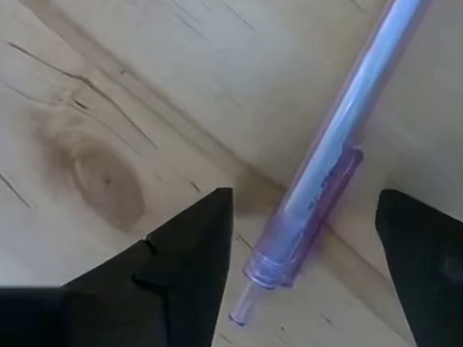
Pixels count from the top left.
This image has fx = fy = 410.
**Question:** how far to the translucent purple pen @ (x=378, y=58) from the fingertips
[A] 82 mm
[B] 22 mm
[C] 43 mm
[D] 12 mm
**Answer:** [C]

